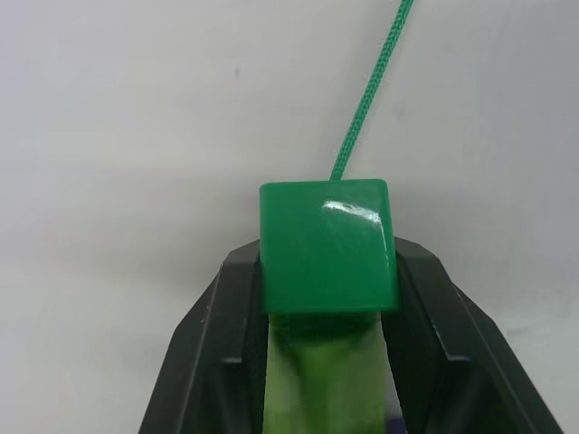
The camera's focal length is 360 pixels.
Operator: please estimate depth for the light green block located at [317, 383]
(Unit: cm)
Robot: It's 8.4 cm away.
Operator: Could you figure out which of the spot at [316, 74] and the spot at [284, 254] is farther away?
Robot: The spot at [316, 74] is farther.
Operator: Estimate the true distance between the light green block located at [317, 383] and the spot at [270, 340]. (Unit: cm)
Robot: About 1.5 cm apart.
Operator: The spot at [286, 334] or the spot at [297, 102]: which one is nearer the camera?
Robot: The spot at [286, 334].
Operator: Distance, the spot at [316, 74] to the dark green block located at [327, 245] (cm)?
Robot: The distance is about 6.4 cm.
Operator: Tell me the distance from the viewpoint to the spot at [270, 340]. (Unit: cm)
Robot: The camera is 8.8 cm from the spot at [270, 340].
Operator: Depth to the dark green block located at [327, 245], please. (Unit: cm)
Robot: 7.4 cm.
